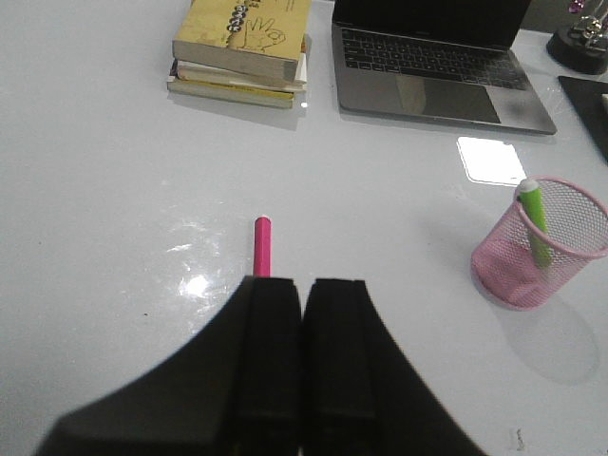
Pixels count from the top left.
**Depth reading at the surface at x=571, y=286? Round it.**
19 inches

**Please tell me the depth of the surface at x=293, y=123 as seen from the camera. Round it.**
23 inches

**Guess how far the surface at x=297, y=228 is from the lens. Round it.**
18 inches

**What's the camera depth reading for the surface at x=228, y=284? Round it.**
16 inches

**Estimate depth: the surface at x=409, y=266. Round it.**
18 inches

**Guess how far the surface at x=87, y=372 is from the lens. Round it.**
14 inches

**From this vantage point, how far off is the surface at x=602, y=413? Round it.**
16 inches

